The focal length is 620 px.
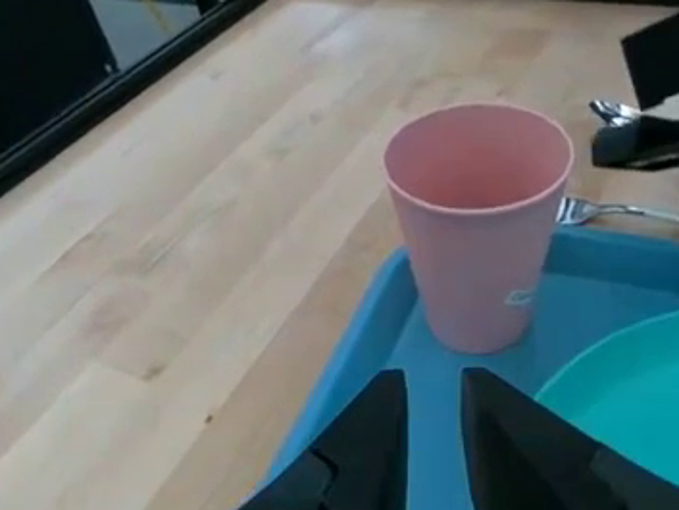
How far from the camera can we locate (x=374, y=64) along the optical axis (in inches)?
22.99

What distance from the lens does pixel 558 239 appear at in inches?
13.49

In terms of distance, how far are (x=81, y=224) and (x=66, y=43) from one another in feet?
7.384

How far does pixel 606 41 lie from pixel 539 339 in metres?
0.352

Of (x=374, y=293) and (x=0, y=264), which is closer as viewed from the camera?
(x=374, y=293)

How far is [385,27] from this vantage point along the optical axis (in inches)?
25.10

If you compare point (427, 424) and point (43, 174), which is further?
point (43, 174)

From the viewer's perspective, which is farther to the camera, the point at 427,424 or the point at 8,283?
the point at 8,283

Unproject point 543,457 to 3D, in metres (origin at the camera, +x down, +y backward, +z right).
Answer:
(0.023, -0.070, 0.024)

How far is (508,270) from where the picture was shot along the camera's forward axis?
0.267 metres

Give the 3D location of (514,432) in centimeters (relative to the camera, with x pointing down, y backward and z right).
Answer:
(2.2, -7.7, 2.2)

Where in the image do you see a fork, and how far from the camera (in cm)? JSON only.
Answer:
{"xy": [653, 216], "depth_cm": 37.0}

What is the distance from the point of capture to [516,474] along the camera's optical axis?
0.074 metres

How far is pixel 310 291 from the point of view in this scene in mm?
376

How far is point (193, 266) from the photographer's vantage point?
41.2 centimetres

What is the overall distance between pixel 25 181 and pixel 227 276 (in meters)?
0.242

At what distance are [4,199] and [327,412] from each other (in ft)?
1.197

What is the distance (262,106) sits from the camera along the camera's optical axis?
1.833 feet
